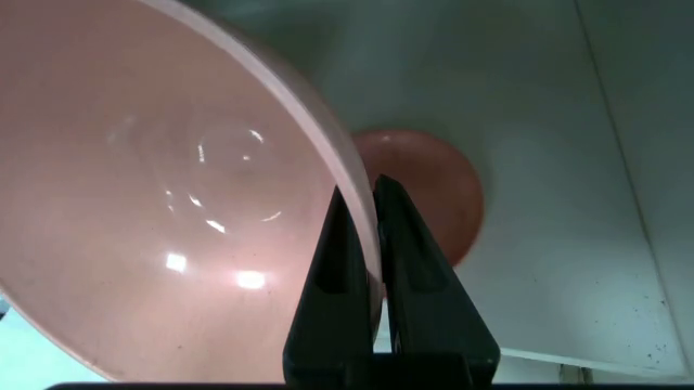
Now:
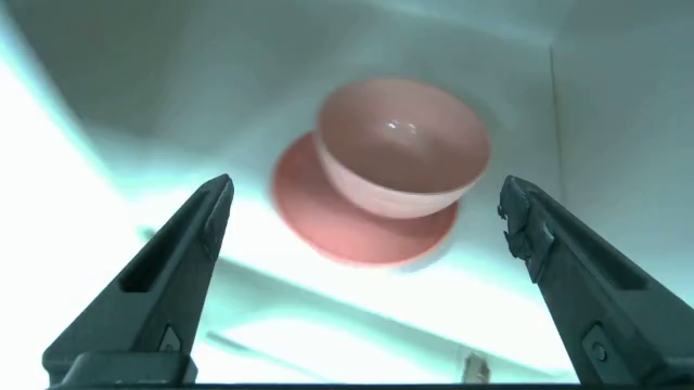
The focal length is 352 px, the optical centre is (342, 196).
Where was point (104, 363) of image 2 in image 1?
on the gripper
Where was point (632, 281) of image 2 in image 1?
on the gripper
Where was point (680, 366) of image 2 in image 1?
on the gripper
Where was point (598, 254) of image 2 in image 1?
on the gripper
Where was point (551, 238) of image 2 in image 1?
on the gripper
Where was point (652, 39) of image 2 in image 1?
out of view
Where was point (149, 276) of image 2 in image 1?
on the gripper
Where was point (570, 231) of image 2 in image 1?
on the gripper
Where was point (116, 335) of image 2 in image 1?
on the gripper
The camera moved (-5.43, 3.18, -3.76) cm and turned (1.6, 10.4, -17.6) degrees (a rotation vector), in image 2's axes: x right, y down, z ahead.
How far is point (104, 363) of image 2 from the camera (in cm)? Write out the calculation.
In image 1: it moves with the camera, so can't triangulate
Depth ≈ 5.8 cm
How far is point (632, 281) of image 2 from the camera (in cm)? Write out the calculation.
In image 1: it moves with the camera, so can't triangulate
Depth ≈ 7.9 cm
